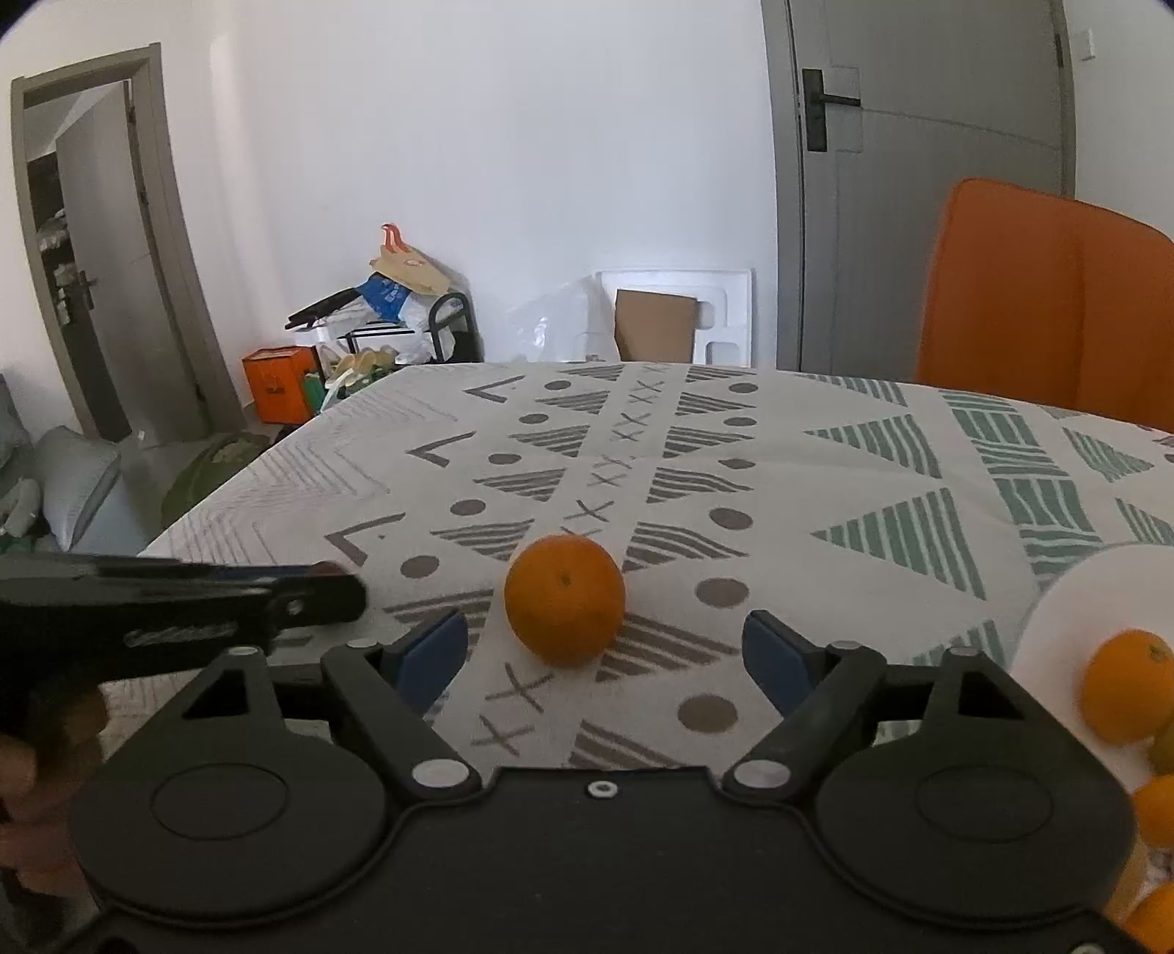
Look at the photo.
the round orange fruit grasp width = 0.04 m
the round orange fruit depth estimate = 0.17 m
